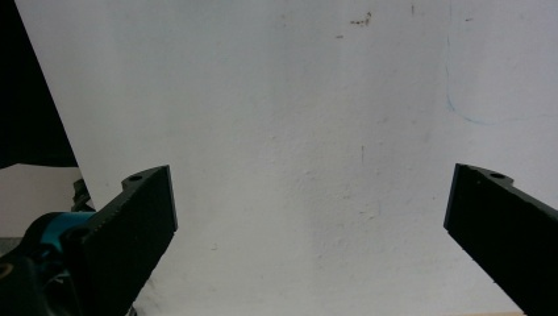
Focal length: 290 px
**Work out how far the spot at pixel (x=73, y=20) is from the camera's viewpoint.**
Maybe 203 mm.

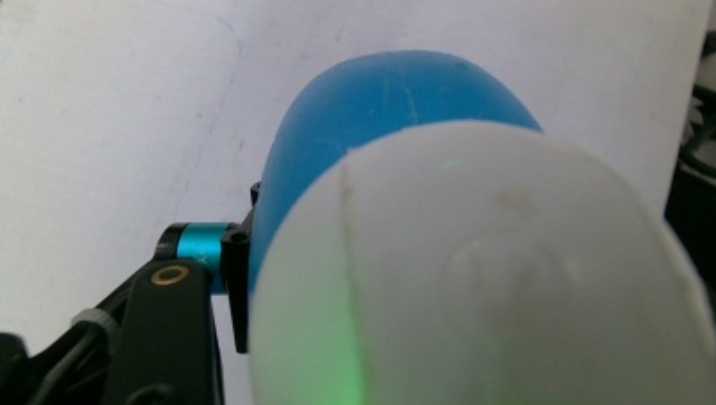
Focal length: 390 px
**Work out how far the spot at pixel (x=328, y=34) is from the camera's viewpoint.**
Maybe 277 mm.

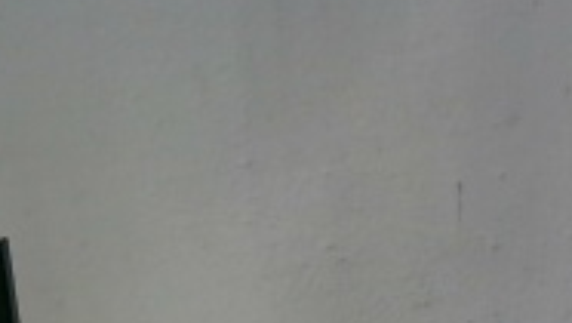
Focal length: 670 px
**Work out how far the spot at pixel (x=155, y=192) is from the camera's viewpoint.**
Maybe 225 mm.

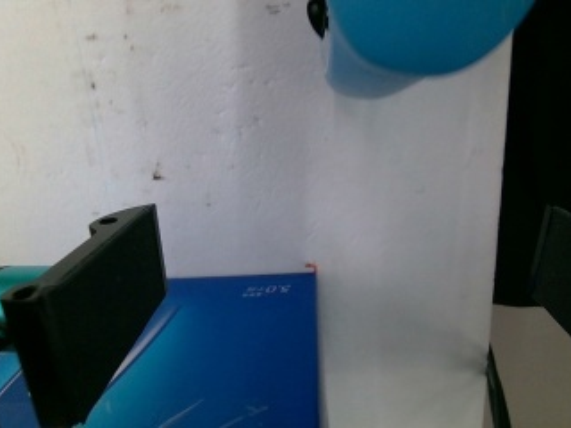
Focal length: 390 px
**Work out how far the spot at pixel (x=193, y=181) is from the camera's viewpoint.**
Maybe 291 mm.

